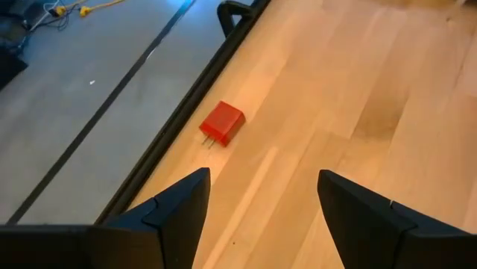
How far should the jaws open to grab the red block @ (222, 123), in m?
roughly 0.049m
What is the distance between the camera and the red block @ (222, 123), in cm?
roughly 35.7cm
